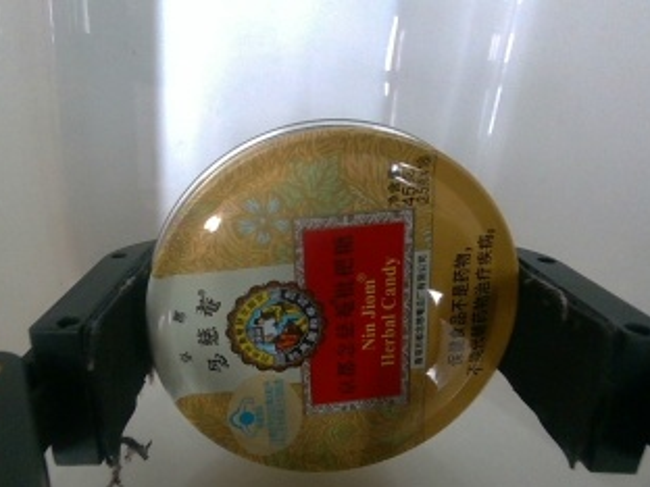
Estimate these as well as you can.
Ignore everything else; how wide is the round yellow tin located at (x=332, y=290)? 6.8 cm
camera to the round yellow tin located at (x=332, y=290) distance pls 7.9 cm
